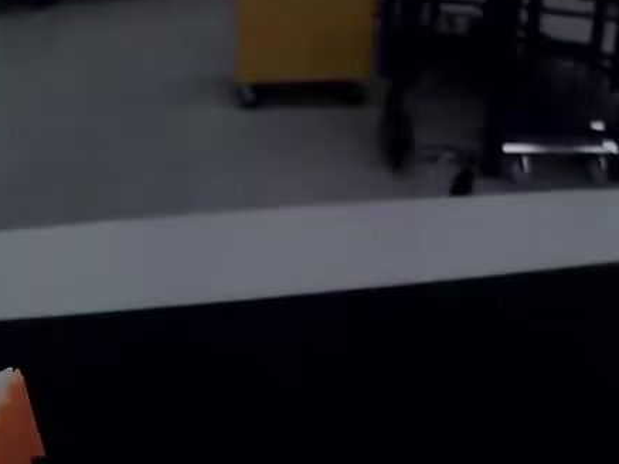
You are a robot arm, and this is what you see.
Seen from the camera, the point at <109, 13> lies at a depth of 19 ft.
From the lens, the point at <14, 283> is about 3 ft away.
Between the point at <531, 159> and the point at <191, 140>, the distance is 5 ft.
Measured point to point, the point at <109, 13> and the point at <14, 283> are 18 ft apart.
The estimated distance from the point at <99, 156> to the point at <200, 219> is 8 ft.
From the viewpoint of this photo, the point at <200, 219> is 3 ft away.
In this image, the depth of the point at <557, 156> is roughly 12 ft.
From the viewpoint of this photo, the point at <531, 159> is 12 ft away.
